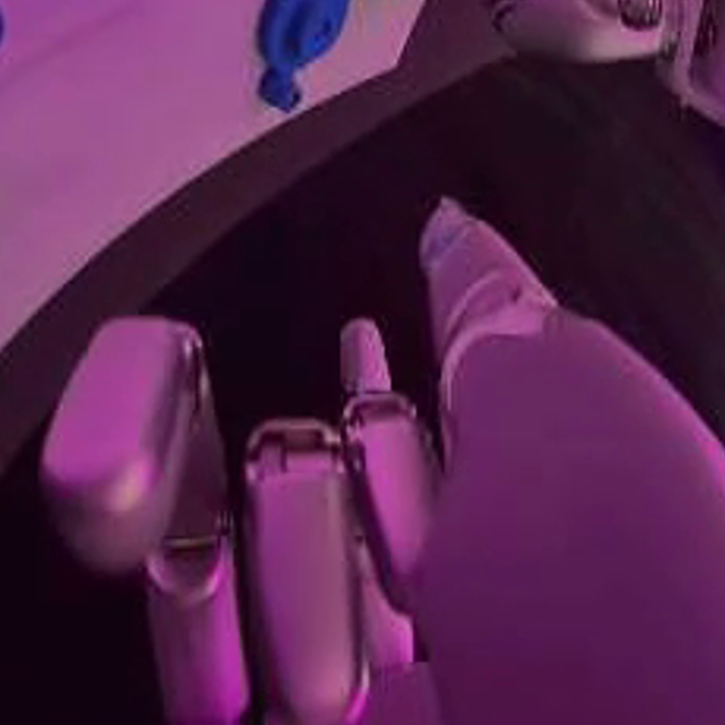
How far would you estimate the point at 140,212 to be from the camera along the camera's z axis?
232mm

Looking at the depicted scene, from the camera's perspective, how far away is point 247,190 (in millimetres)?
344

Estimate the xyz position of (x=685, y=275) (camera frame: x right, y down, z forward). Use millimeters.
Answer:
(1116, -276, 1194)

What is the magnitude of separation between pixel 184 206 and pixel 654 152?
6.278ft

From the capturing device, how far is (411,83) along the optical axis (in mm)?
449

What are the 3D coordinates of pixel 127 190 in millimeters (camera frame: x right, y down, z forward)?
(-128, -73, 210)

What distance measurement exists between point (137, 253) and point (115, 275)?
2.0 cm

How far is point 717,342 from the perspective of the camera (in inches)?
44.23

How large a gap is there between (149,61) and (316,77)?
147mm

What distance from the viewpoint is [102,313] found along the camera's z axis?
0.866 feet

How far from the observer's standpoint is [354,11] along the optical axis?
25.8 centimetres

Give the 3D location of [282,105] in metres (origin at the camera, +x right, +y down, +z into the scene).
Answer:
(-0.054, -0.124, 0.247)

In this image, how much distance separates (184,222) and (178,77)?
0.122m

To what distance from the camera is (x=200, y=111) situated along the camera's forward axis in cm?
21.7

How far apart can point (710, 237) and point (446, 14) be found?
175.3cm

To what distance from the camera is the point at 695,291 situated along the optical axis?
46.66 inches

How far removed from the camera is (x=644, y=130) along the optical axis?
1.521 meters
